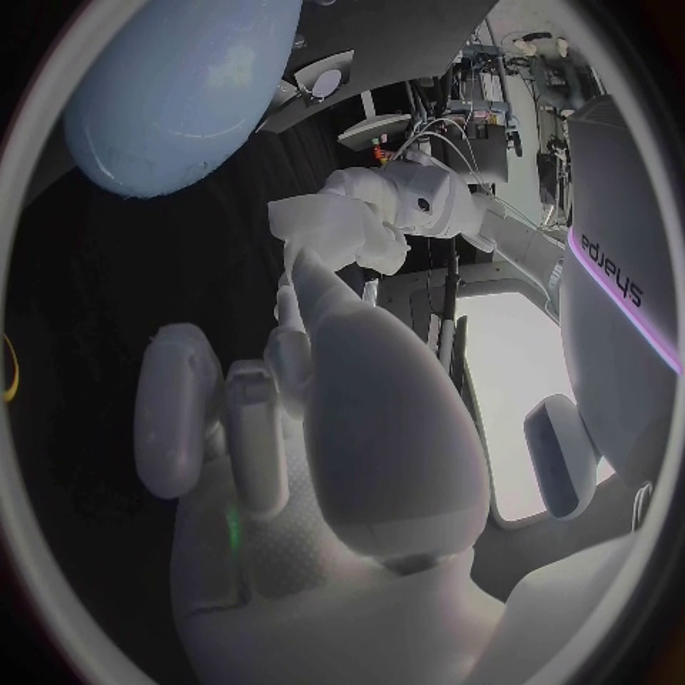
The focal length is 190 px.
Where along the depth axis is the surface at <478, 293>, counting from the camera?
Roughly 82.7in
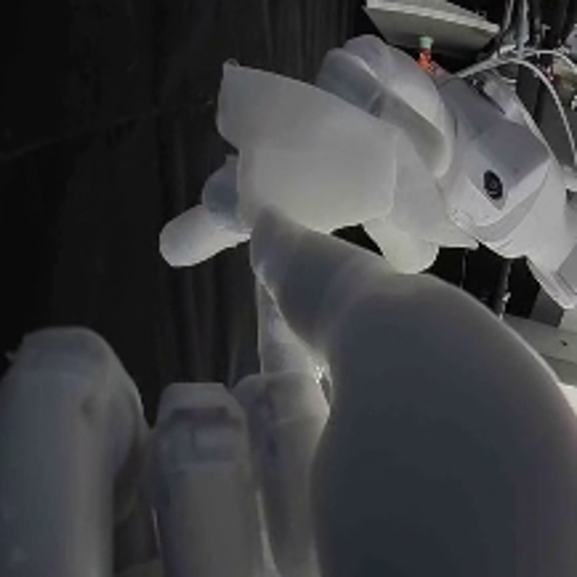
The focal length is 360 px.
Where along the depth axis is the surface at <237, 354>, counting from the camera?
Roughly 65.3in
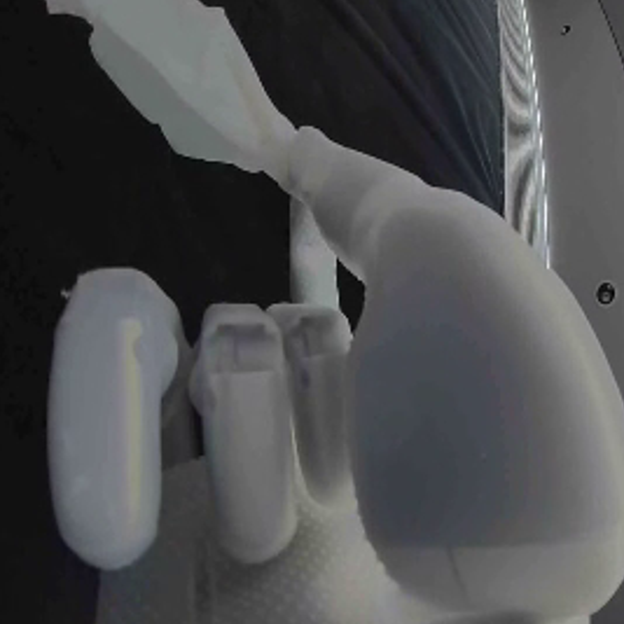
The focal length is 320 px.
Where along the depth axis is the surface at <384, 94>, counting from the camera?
Roughly 34.9in
